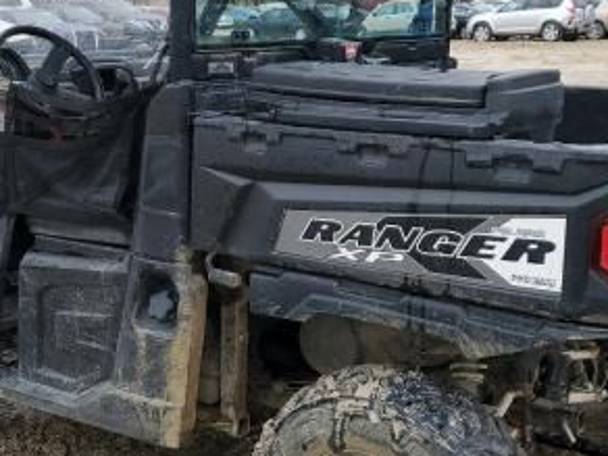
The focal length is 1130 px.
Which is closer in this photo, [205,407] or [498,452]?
[498,452]

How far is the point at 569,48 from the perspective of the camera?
27349 millimetres

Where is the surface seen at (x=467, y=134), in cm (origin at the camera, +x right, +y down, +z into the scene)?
(39, -22, 268)

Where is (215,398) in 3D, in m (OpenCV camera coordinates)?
(-0.27, 0.51, 3.40)

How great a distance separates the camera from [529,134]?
2957mm

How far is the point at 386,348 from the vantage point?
10.2ft

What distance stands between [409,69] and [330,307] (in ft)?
2.75

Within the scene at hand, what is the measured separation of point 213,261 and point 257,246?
0.80ft

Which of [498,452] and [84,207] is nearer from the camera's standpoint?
[498,452]

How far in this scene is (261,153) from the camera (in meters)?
2.93

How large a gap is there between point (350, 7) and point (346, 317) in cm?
117

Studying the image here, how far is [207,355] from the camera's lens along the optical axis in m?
3.37

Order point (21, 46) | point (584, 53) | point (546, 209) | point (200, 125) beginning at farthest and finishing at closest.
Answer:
point (584, 53), point (21, 46), point (200, 125), point (546, 209)

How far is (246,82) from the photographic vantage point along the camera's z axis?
10.3 ft

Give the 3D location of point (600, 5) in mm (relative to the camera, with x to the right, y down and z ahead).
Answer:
(7911, -5941, 30318)

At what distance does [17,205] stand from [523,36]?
94.2 ft

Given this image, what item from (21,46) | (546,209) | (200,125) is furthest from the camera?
(21,46)

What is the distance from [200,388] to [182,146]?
0.78 metres

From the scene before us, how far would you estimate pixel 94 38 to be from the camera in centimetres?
346

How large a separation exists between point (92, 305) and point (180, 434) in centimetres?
48

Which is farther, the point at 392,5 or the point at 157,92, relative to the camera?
the point at 392,5

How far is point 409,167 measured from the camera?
107 inches

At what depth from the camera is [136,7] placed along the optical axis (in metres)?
3.37
